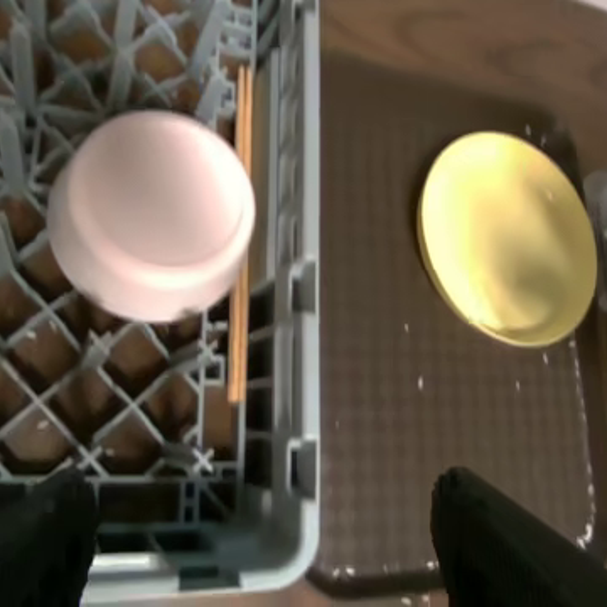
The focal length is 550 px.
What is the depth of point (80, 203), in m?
0.27
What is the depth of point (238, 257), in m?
0.29
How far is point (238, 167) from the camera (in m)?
0.30
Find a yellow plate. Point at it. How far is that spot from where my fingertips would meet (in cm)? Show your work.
Where the fingertips would meet: at (251, 498), depth ≈ 9.5 cm
Yellow plate: at (506, 236), depth ≈ 47.3 cm
Forward = object depth - fingertip depth = 47.3 - 9.5 = 37.8 cm
Right of the fingertips ≈ 21.7 cm
Down from the fingertips ≈ -9.2 cm
Total distance = sqrt(forward^2 + right^2 + down^2) = sqrt(37.8^2 + 21.7^2 + (-9.2)^2) = 44.5 cm
